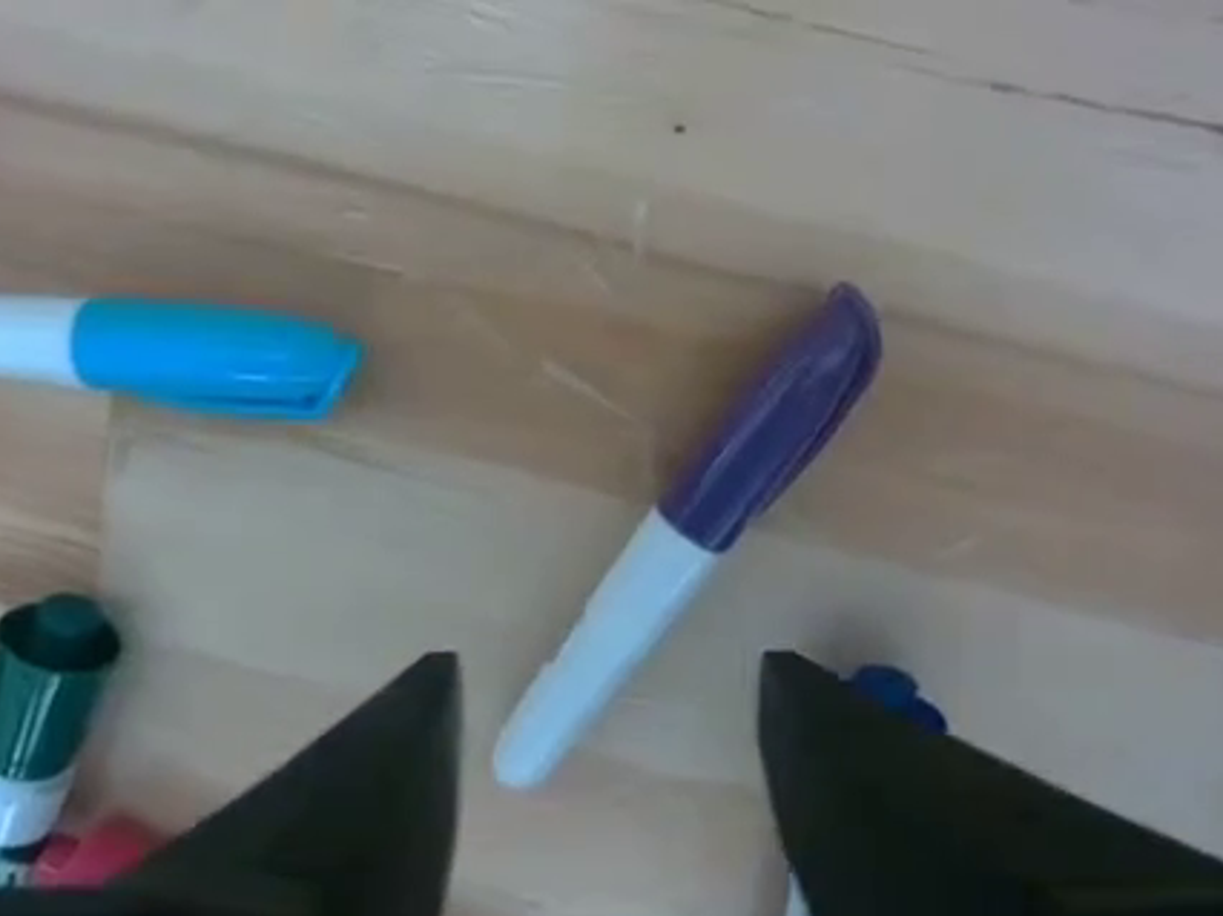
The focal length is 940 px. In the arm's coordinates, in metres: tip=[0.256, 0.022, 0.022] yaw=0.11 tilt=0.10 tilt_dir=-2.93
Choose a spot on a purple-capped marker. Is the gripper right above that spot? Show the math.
Purple-capped marker: pixel (704, 529)
Going straight down, the gripper lands at: (612, 581)
Offset right in the picture ≈ 0.012 m
Offset up in the picture ≈ 0.010 m
Picture right, in the arm's axes = (cos(yaw), sin(yaw)) = (cos(0.11), sin(0.11)) = (0.994, 0.110)
Picture up, in the arm's axes = (-sin(yaw), cos(yaw)) = (-0.110, 0.994)
Move = offset right · picture right + offset up · picture up = 0.012 · (0.994, 0.110) + 0.010 · (-0.110, 0.994) = (0.011, 0.011) m
Goal = tip + move = (0.256, 0.022) + (0.011, 0.011) = (0.267, 0.033) m
Distance to move = √(0.011² + 0.011²) = 0.016 m
Lined up (within 0.02 m)? 0.016 < 0.02, so yes
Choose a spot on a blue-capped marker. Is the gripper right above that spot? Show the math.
Blue-capped marker: pixel (70, 343)
Going straight down, the gripper lands at: (612, 581)
Offset right in the picture ≈ -0.074 m
Offset up in the picture ≈ 0.034 m
Picture right, in the arm's axes = (cos(yaw), sin(yaw)) = (cos(0.11), sin(0.11)) = (0.994, 0.110)
Picture up, in the arm's axes = (-sin(yaw), cos(yaw)) = (-0.110, 0.994)
Move = offset right · picture right + offset up · picture up = -0.074 · (0.994, 0.110) + 0.034 · (-0.110, 0.994) = (-0.077, 0.026) m
Goal = tip + move = (0.256, 0.022) + (-0.077, 0.026) = (0.179, 0.048) m
Distance to move = √((-0.077)² + 0.026²) = 0.081 m
Lined up (within 0.02 m)? 0.081 ≥ 0.02, so no
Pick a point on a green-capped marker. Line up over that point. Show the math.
Green-capped marker: pixel (24, 730)
Going straight down, the gripper lands at: (612, 581)
Offset right in the picture ≈ -0.088 m
Offset up in the picture ≈ -0.024 m
Picture right, in the arm's axes = (cos(yaw), sin(yaw)) = (cos(0.11), sin(0.11)) = (0.994, 0.110)
Picture up, in the arm's axes = (-sin(yaw), cos(yaw)) = (-0.110, 0.994)
Move = offset right · picture right + offset up · picture up = -0.088 · (0.994, 0.110) + (-0.024) · (-0.110, 0.994) = (-0.085, -0.034) m
Goal = tip + move = (0.256, 0.022) + (-0.085, -0.034) = (0.171, -0.012) m
Distance to move = √((-0.085)² + (-0.034)²) = 0.092 m
Lined up to begin with (within 0.02 m)? 0.092 ≥ 0.02, so no
